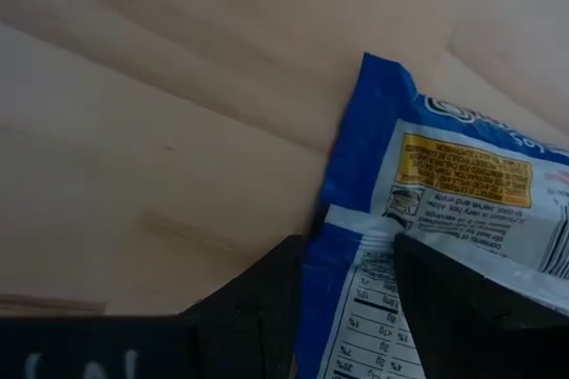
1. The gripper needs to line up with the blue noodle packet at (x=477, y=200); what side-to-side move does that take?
Right: 3.9 cm.
